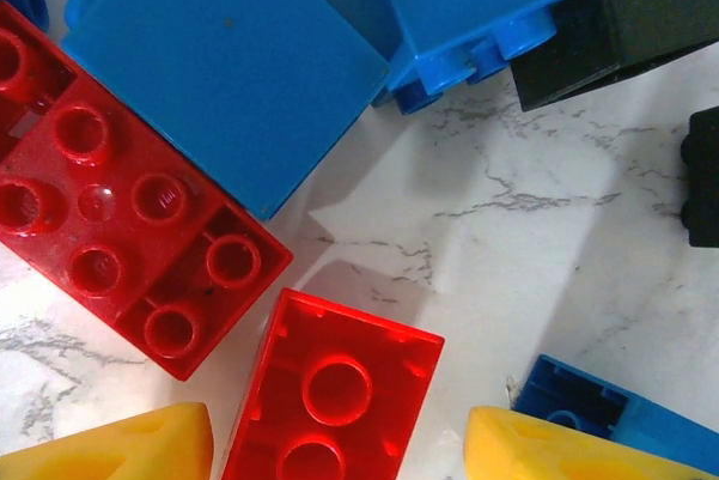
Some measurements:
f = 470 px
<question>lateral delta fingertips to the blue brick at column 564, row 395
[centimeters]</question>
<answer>Just about 5.2 cm to the right.</answer>
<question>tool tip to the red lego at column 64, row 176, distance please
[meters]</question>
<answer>Looks like 0.069 m.</answer>
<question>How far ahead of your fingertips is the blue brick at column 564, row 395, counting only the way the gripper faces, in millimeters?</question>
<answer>Around 13 mm forward.</answer>
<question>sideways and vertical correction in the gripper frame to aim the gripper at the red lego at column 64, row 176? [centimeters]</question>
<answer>Go 4.6 cm to the left and 5.0 cm up.</answer>
